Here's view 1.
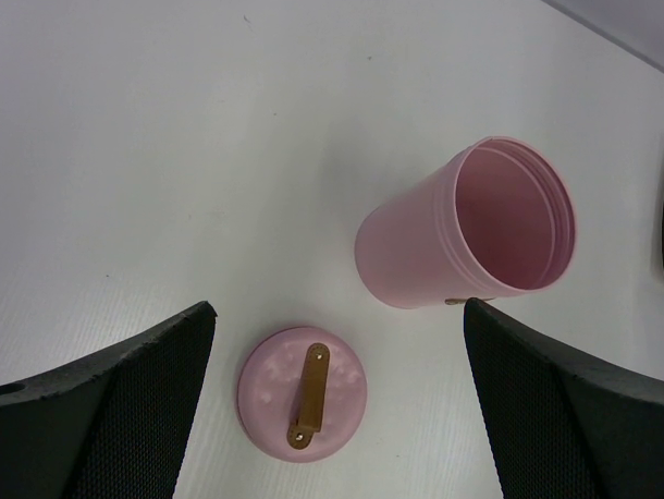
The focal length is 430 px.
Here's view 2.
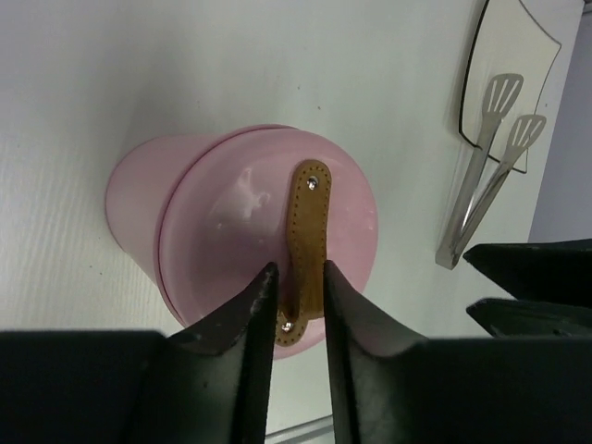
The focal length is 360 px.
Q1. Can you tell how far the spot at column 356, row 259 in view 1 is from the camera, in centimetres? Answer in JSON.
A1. {"estimate_cm": 39.9}

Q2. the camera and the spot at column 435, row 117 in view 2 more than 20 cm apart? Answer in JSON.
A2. {"estimate": true}

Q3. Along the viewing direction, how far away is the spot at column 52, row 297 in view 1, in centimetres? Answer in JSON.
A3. {"estimate_cm": 31.9}

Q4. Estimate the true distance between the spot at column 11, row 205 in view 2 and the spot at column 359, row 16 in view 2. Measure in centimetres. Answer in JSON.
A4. {"estimate_cm": 33.5}

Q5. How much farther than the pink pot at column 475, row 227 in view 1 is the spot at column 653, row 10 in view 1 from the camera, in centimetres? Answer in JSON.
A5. {"estimate_cm": 17.8}

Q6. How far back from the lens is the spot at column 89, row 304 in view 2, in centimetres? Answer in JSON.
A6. {"estimate_cm": 25.8}

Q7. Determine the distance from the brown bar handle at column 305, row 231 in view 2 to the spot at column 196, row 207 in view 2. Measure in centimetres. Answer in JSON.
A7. {"estimate_cm": 4.6}

